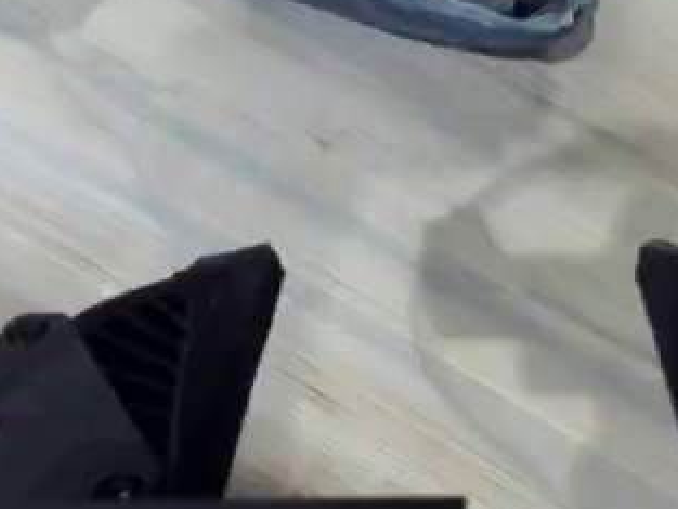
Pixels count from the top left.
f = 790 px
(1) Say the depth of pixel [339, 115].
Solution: Its depth is about 43 cm.
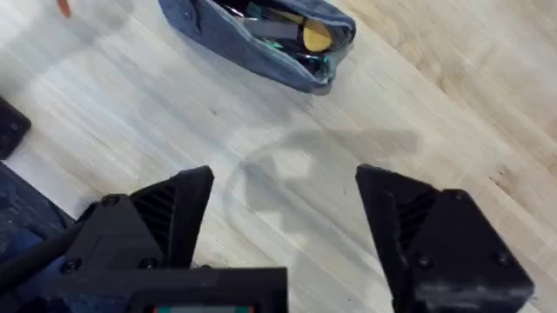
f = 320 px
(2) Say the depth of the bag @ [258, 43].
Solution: Its depth is about 33 cm.
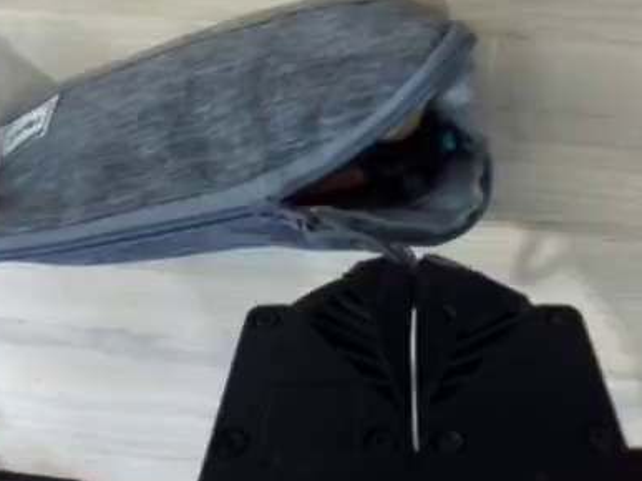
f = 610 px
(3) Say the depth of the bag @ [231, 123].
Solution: Its depth is about 23 cm.
